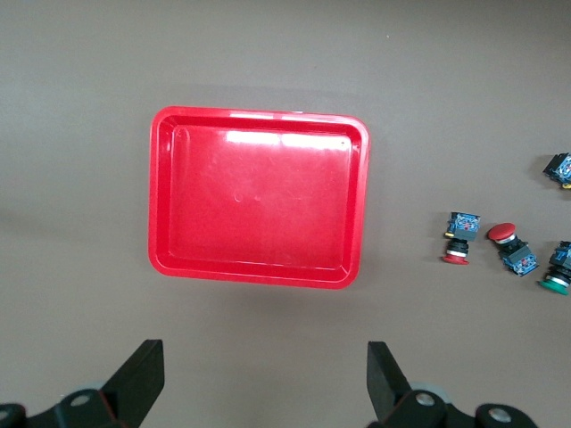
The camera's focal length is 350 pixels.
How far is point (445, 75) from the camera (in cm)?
51.3
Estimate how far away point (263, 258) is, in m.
0.570
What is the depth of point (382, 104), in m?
0.524
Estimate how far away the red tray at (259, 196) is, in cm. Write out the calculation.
Physical span ≈ 33.1 cm
Edges: (149, 190), (364, 204)
Apparent span = √((364 − 149)² + (204 − 190)²) = 215 px
Distance = focal length × physical span ÷ apparent span = 350 × 33.1 ÷ 215 = 53.9 cm
